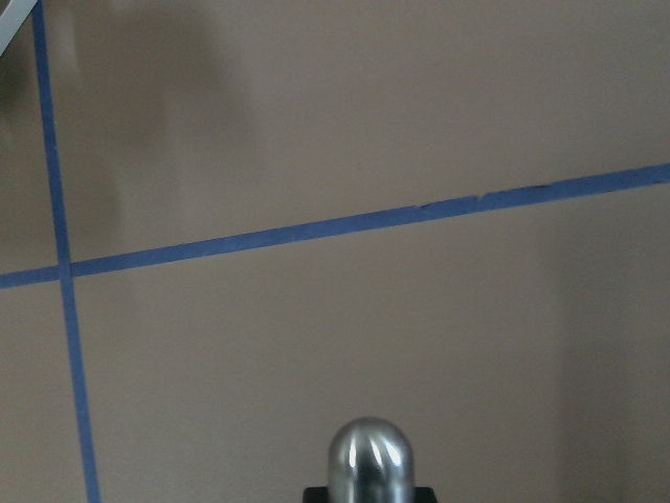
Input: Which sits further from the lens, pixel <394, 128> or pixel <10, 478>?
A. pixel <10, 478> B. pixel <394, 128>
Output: A
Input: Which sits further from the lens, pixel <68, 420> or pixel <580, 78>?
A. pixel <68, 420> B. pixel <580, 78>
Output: A
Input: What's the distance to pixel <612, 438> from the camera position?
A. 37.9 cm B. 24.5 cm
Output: B
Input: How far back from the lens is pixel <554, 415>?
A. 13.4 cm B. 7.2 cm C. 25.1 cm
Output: C
